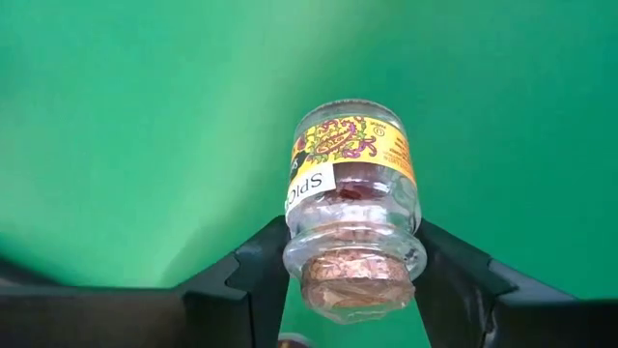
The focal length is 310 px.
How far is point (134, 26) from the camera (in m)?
0.19
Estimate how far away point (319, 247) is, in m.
0.08
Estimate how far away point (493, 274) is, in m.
0.06
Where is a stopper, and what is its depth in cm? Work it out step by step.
Location: (355, 279)
Edges: (301, 285), (412, 285)
Size in pixels = 412 − 301 = 111 px
Actual size ≈ 2.7 cm
Depth = focal length × actual size ÷ size in pixels = 310 × 2.7 ÷ 111 = 7.5 cm
